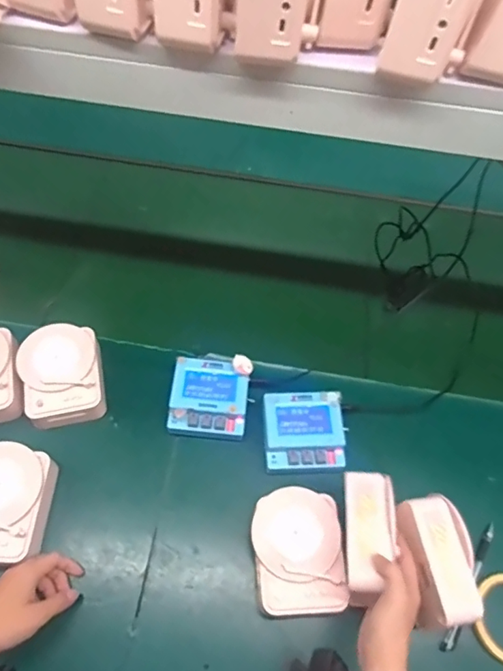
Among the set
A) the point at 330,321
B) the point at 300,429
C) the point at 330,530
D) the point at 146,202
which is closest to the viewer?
the point at 330,530

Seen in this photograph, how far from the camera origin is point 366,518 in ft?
1.792

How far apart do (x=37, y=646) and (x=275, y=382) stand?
0.412m

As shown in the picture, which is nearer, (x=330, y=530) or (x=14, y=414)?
(x=330, y=530)

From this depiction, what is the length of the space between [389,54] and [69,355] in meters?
0.524

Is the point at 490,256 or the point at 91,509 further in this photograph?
the point at 490,256

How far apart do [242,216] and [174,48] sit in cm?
57.1

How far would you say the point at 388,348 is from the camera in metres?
0.781

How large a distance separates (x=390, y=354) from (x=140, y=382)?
38.0 centimetres

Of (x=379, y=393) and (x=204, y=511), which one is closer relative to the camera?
(x=204, y=511)

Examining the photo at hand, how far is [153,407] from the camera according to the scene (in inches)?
27.13

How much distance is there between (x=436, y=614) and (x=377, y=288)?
0.495 meters

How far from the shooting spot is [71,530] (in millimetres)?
612

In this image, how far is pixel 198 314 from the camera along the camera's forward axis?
2.635 feet

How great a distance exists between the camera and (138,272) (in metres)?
0.833

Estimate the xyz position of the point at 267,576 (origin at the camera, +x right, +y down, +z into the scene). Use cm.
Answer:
(1.7, 27.1, 55.9)

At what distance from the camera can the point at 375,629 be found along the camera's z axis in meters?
0.465

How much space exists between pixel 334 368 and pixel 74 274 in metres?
0.449

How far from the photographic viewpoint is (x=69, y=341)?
682 mm

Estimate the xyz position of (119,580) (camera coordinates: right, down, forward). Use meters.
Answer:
(-0.157, 0.291, 0.587)

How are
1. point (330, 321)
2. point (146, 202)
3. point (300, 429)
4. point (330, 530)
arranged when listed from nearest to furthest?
point (330, 530), point (300, 429), point (330, 321), point (146, 202)

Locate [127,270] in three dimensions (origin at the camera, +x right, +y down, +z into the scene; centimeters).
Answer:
(-20.9, -10.8, 83.2)

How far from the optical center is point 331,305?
82.8 cm
